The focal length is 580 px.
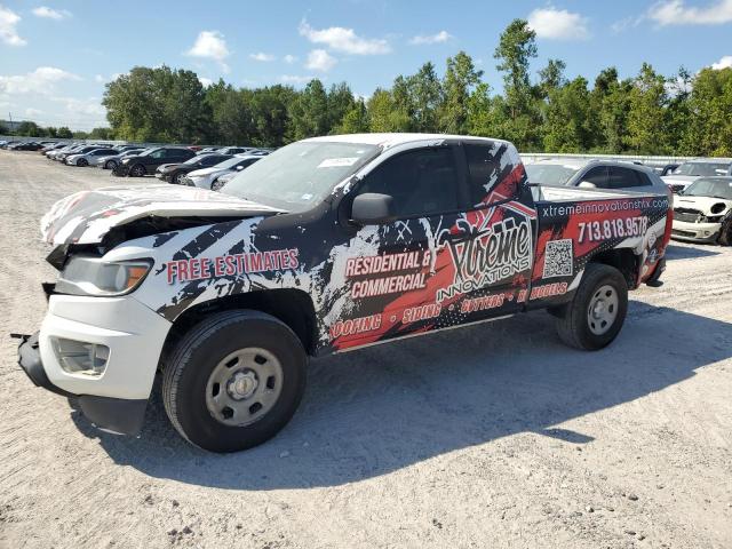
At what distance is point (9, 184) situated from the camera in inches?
883

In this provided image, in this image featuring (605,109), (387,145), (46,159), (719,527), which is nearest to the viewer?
(719,527)

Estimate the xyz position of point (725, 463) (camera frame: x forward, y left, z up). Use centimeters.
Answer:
(360, -225, -118)

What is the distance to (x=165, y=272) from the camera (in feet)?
10.2

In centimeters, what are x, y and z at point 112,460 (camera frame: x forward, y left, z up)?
(337, 148, -109)

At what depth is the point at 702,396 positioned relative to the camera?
181 inches

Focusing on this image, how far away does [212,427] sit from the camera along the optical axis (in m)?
3.35

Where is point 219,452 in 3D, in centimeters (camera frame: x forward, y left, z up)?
(342, 87, -106)

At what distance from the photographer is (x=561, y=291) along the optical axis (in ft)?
16.8

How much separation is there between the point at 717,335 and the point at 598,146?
3970 centimetres

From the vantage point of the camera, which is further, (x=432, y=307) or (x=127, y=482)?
(x=432, y=307)

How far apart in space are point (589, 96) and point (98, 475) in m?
47.3

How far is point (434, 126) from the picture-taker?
184 ft

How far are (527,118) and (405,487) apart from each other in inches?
1773

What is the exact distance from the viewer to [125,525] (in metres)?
2.81

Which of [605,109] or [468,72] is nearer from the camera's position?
[605,109]

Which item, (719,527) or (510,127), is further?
(510,127)

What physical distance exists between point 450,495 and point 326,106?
253ft

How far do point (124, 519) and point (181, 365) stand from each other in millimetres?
808

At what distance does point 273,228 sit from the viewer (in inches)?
137

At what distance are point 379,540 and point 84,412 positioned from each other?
178 cm

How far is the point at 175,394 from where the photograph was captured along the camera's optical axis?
10.5 ft

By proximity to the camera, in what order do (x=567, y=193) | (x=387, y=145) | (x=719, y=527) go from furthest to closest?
(x=567, y=193)
(x=387, y=145)
(x=719, y=527)
